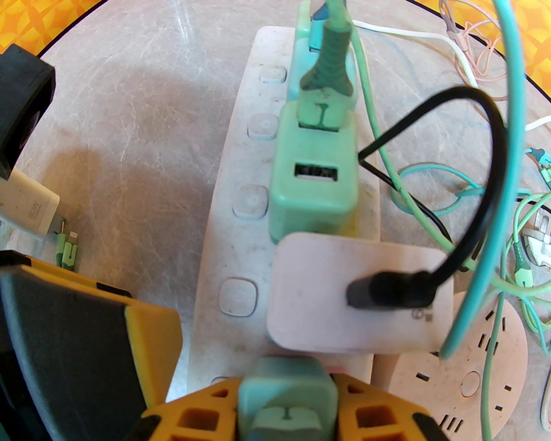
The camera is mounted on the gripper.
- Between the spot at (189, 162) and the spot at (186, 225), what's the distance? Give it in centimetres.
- Around 4.1 centimetres, point to point.
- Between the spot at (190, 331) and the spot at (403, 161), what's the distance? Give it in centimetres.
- Around 16.6 centimetres, point to point.
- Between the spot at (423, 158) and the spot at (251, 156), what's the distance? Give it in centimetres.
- Around 12.1 centimetres, point to point.
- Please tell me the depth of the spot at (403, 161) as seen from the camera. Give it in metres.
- I'd say 0.173 metres.
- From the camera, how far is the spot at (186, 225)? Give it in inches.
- That's 6.2 inches.
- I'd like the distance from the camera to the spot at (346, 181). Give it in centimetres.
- Around 9.0 centimetres.
